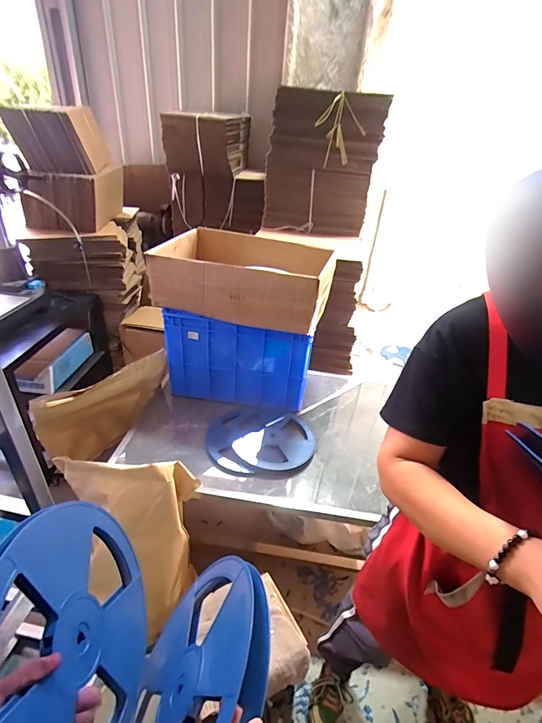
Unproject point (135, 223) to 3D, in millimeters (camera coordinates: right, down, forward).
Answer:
(-749, -763, 2036)

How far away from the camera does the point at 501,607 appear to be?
1.828 feet

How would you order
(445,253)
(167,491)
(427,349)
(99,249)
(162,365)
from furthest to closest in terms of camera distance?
(445,253), (99,249), (162,365), (167,491), (427,349)

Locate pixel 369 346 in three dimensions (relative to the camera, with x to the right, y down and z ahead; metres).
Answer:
(0.697, -0.103, 2.594)

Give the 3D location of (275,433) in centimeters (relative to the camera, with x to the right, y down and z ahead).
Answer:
(1.6, 26.6, 136.3)

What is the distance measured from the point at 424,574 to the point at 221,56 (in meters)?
2.194

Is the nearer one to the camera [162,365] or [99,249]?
[162,365]

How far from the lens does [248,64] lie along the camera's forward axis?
6.037ft

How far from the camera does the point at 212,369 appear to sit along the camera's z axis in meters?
1.444

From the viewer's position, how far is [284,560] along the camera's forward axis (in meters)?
1.305

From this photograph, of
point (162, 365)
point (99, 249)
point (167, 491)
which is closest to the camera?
point (167, 491)

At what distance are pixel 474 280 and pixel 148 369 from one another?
6.810 ft

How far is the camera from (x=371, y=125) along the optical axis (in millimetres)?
1569

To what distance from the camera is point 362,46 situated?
1712mm

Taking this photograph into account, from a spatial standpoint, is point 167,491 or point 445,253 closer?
point 167,491

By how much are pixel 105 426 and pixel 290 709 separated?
1292 millimetres

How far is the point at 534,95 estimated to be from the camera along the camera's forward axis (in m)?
1.851

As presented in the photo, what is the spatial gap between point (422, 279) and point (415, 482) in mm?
2265

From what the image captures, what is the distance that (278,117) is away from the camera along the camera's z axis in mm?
1612

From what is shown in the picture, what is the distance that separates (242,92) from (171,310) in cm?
149.5

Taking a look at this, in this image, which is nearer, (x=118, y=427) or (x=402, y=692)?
(x=402, y=692)

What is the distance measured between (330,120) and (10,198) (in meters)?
1.388

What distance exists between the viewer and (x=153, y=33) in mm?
1788
